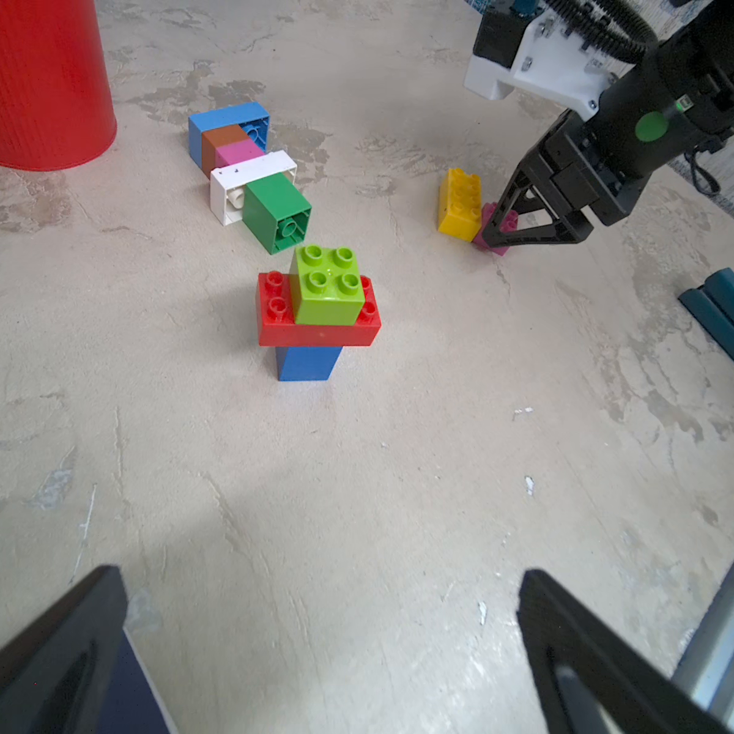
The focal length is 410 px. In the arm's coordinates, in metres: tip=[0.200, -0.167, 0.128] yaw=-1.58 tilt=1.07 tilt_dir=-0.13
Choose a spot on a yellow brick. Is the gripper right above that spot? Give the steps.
Yellow brick: pixel (460, 202)
Spot straight below the gripper: (276, 621)
Gap right in the image ≈ 0.134 m
Gap up in the image ≈ 0.286 m
Image right, in the arm's axes = (cos(yaw), sin(yaw)) = (cos(-1.58), sin(-1.58)) = (-0.009, -1.000)
Image up, in the arm's axes = (-sin(yaw), cos(yaw)) = (1.000, -0.009)
Move = gap right × image right + gap up × image up = 0.134 × (-0.009, -1.000) + 0.286 × (1.000, -0.009) = (0.285, -0.137) m
Target = tip + move = (0.200, -0.167) + (0.285, -0.137) = (0.485, -0.304) m
Distance to move = √(0.285² + (-0.137)²) = 0.316 m
Lined up (within 0.02 m)? 0.316 ≥ 0.02, so no
